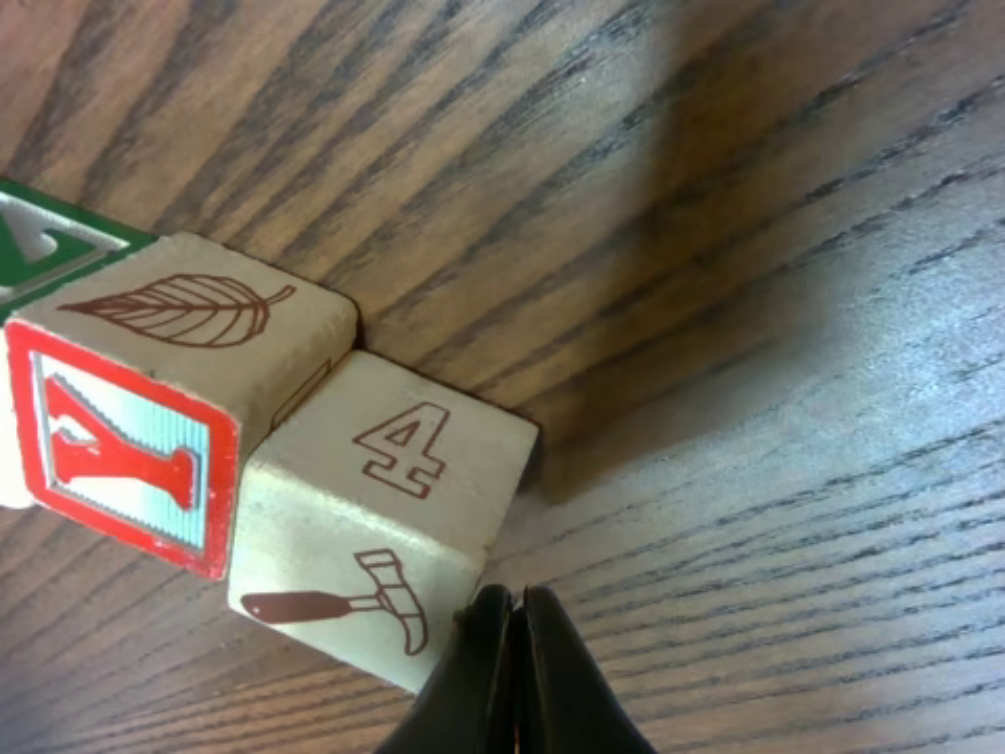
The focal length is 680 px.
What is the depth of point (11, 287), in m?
0.083
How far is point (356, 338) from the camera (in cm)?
10.2
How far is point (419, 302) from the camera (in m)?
0.097
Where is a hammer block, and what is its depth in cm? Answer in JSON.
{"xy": [382, 478], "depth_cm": 8.2}
